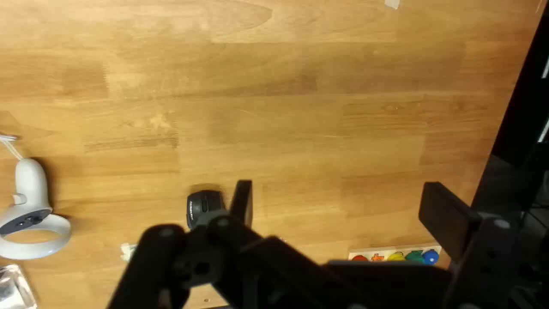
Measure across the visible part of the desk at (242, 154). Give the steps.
Real size ≈ 77.4 cm
Endpoints: (25, 154), (488, 154)
Size in the image = 488 - 25 = 463 px
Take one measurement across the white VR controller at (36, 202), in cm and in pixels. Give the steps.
Real size ≈ 13.5 cm
Endpoints: (36, 160), (36, 259)
Size in the image = 259 - 160 = 99 px
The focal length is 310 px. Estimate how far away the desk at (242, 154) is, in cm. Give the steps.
Depth = focal length × real size / size in the image = 310 × 77.4 / 463 = 51.8 cm
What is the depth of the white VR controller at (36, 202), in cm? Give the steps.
Depth = focal length × real size / size in the image = 310 × 13.5 / 99 = 42.3 cm
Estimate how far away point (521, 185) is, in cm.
196.0
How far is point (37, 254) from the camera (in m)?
0.433
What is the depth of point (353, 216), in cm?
61.0
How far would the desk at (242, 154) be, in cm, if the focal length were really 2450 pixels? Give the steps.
Depth = focal length × real size / size in the image = 2450 × 77.4 / 463 = 409.6 cm
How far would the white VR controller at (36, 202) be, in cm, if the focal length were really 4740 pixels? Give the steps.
Depth = focal length × real size / size in the image = 4740 × 13.5 / 99 = 646.4 cm
